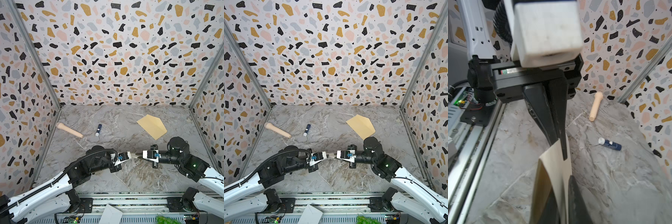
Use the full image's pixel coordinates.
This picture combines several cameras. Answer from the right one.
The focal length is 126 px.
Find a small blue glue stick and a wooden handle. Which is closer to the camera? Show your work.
Small blue glue stick: pixel (609, 144), depth ≈ 50.9 cm
Wooden handle: pixel (595, 105), depth ≈ 64.2 cm
Comparison: 50.9 < 64.2
Closer: small blue glue stick
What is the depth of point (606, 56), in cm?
70.4
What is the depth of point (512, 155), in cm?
35.4
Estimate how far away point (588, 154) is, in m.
0.462
